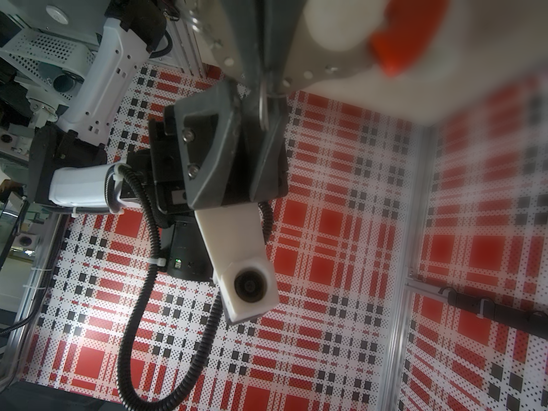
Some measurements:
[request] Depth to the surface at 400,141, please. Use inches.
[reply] Approximately 30.6 inches
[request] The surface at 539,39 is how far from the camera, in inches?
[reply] Approximately 16.6 inches
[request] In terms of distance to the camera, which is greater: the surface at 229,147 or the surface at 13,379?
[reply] The surface at 13,379
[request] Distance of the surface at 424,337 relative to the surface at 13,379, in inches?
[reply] Approximately 42.8 inches
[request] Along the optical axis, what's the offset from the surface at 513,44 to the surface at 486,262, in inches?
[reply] Approximately 3.1 inches
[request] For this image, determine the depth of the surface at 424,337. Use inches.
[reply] Approximately 24.3 inches
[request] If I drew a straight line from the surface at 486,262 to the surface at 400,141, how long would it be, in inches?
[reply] Approximately 16.0 inches
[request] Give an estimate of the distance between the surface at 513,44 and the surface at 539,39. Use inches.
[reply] Approximately 1.2 inches
